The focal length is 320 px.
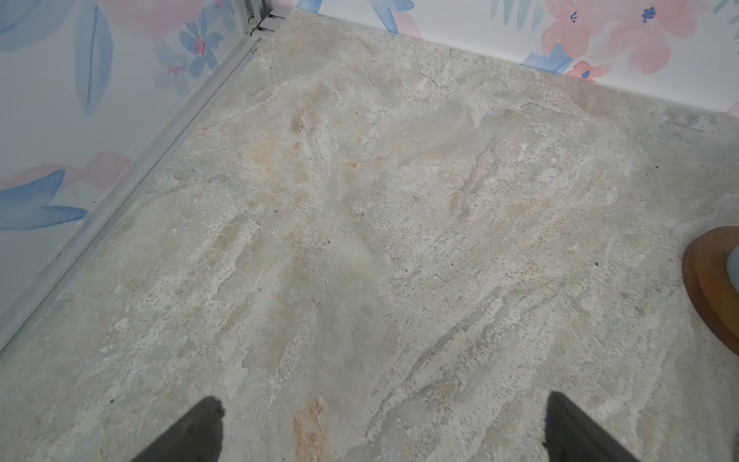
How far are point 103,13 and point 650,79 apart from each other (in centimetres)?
55.7

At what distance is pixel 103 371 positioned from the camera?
20.5 centimetres

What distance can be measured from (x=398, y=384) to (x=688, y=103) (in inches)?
17.68

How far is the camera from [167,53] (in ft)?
1.14

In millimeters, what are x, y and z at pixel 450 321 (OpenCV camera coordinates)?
(57, 60, 223)

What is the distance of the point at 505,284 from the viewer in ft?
0.78

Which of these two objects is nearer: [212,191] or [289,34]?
[212,191]

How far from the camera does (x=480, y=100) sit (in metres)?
0.33

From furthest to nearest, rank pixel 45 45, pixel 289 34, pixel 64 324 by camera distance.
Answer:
pixel 289 34 > pixel 45 45 > pixel 64 324

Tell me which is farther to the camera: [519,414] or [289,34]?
[289,34]

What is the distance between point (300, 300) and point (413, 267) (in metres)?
0.09

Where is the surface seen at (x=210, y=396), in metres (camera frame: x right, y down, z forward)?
(-0.098, 0.095, 0.199)

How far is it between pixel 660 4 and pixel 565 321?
320 millimetres

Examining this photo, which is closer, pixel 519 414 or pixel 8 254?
pixel 519 414

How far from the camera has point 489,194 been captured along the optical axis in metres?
0.28

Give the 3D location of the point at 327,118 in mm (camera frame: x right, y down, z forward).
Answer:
(-41, -103, 314)

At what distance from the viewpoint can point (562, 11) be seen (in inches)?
13.33

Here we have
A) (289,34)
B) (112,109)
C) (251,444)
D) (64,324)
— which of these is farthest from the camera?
(289,34)

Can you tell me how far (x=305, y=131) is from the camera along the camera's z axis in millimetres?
305

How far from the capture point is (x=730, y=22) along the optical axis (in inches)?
11.88

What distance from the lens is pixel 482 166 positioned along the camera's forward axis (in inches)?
11.44

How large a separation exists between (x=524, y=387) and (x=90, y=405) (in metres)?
0.27

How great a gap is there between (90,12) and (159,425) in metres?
0.31
